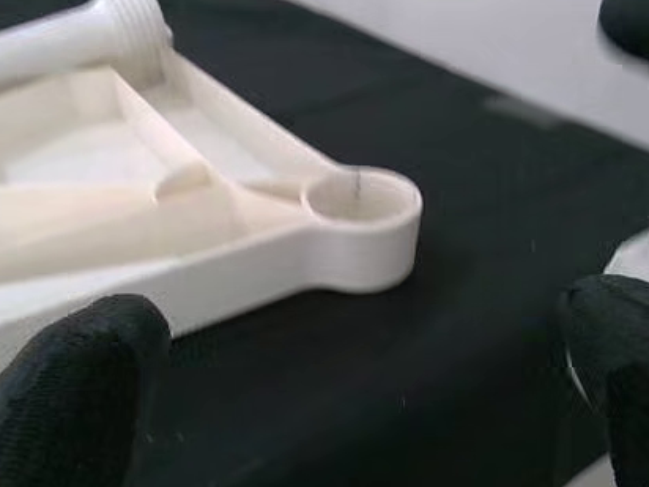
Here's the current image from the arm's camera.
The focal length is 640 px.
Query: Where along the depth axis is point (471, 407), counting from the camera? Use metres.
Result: About 0.23 m
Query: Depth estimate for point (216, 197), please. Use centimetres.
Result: About 28 cm
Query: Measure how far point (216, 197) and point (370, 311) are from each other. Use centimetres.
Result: About 8 cm
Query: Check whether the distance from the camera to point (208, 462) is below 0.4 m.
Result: Yes
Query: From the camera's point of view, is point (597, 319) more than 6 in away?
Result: No
